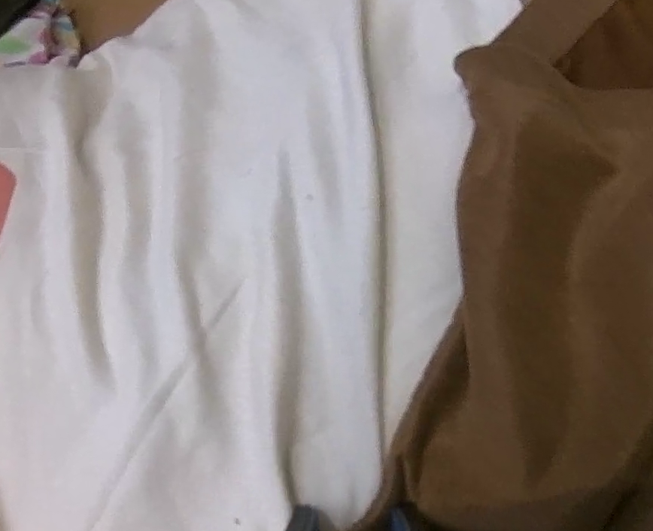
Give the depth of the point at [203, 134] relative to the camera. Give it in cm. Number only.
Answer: 20.4
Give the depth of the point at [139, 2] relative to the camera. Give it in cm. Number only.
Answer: 32.8
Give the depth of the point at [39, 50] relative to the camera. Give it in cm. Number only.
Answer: 27.1
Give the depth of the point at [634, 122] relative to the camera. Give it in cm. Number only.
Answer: 15.8
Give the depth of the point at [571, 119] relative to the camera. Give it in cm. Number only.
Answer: 15.5
